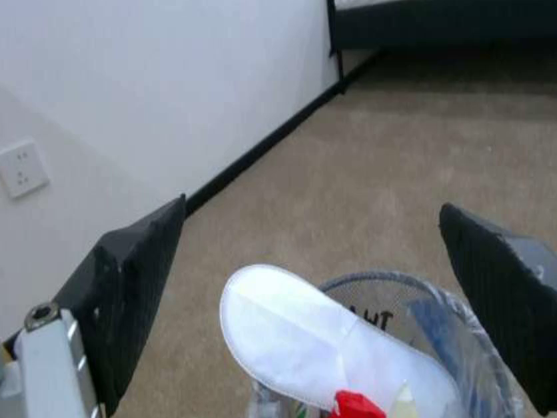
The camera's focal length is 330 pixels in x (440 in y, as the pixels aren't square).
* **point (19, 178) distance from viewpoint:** 81.6 cm
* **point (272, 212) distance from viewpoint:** 109.8 cm
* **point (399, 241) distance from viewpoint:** 84.3 cm
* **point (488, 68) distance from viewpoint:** 154.1 cm
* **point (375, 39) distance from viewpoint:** 156.4 cm
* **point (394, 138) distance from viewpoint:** 127.0 cm
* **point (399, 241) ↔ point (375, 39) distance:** 100.3 cm
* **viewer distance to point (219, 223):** 112.4 cm
